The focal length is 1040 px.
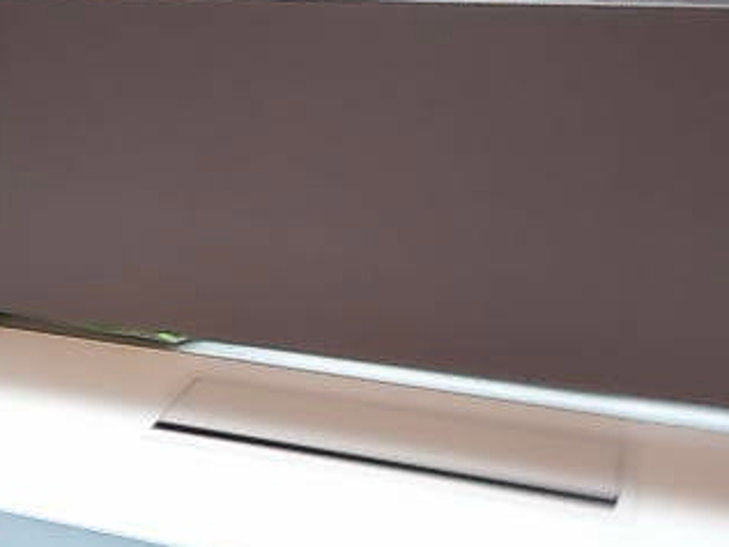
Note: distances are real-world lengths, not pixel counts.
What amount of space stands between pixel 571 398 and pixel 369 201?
0.248 meters

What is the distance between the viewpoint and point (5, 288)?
3.338ft

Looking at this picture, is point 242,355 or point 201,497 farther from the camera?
point 242,355

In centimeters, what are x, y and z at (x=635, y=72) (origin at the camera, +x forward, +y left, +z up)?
(75.4, -19.2, 14.3)

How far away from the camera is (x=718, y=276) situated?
798 millimetres

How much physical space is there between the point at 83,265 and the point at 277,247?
204 mm

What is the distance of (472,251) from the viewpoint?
84.9cm

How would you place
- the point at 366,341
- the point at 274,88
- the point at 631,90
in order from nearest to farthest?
the point at 631,90
the point at 274,88
the point at 366,341

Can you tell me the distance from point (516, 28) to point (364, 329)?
0.292 m

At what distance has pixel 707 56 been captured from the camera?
0.737 m

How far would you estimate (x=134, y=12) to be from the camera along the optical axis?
0.849 meters

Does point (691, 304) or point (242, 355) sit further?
point (242, 355)

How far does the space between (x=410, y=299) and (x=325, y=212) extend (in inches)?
4.04

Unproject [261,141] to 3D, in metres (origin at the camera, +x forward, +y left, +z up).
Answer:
(0.861, 0.086, 0.110)

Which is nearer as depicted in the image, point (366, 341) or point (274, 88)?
point (274, 88)

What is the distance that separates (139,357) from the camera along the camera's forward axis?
980mm

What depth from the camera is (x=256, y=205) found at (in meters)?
0.890

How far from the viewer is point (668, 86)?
2.465 feet

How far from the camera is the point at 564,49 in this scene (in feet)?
2.500

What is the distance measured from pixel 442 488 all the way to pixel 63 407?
1.098 ft

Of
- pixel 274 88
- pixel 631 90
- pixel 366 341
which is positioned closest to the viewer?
pixel 631 90

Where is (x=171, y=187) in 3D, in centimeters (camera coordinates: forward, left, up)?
(90.7, 17.0, 7.6)

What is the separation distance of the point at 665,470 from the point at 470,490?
0.498 feet
